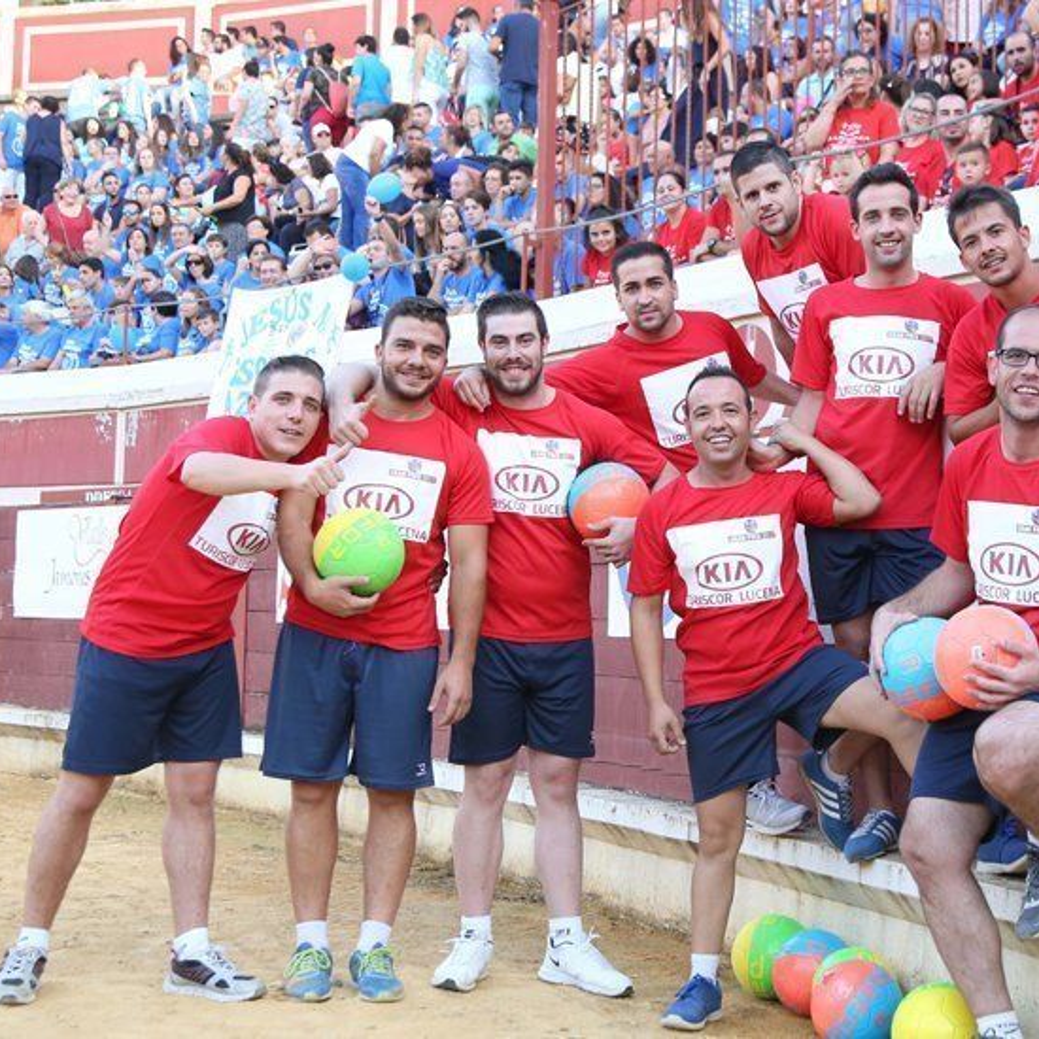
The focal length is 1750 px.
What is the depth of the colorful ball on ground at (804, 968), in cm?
576.2
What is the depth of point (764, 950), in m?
5.957
